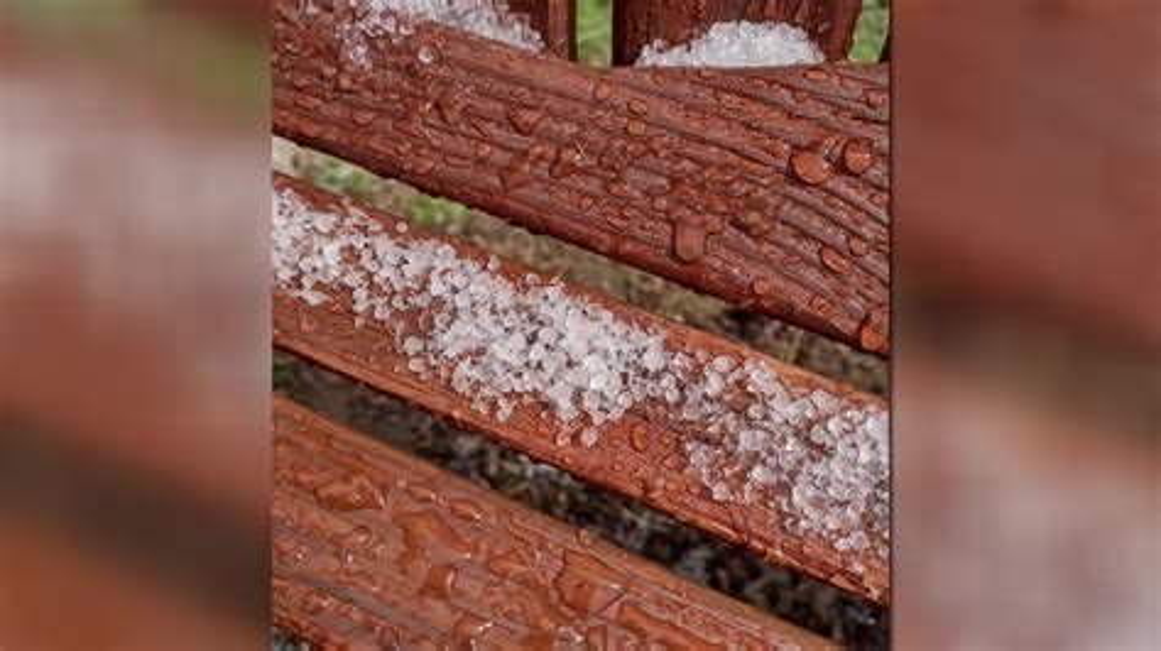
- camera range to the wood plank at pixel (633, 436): 96.8 centimeters.
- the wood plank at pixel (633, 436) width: 9.3 centimeters.
